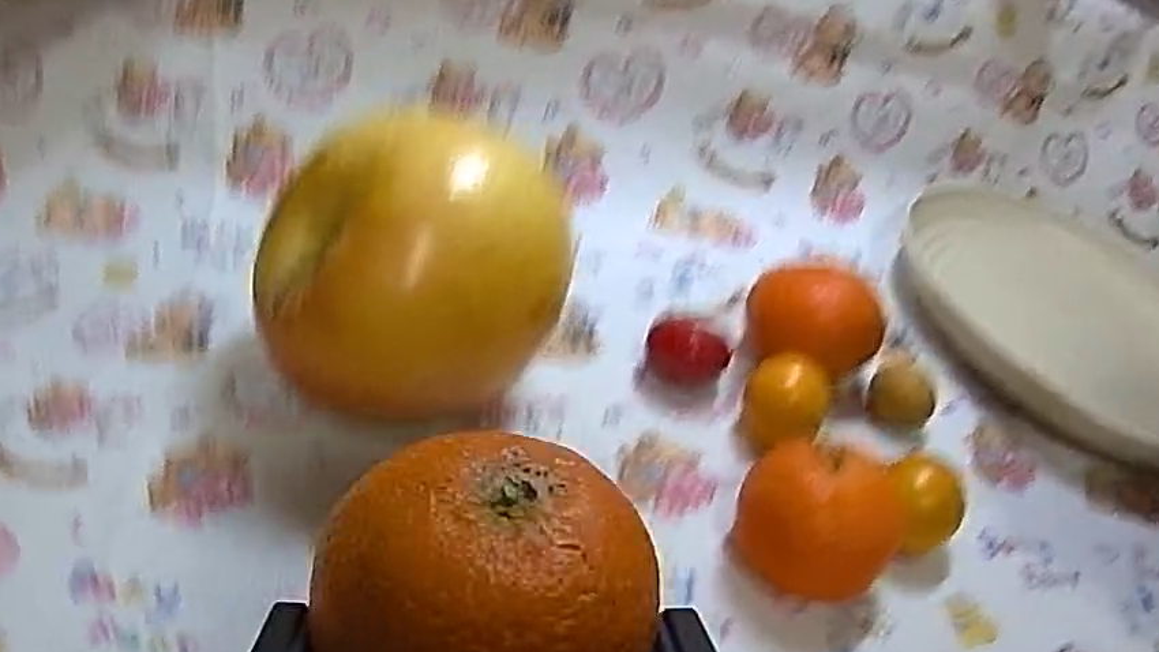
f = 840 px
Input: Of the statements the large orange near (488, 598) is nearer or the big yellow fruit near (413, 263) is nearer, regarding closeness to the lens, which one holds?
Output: the large orange is nearer
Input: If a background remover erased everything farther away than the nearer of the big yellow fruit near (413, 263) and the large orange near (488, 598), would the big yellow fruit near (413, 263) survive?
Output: no
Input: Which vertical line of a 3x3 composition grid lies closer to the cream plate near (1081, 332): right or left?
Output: right
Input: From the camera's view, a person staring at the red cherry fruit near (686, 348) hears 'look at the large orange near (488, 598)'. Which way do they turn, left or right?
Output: left
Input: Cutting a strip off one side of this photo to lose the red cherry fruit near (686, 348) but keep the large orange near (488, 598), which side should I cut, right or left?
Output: right
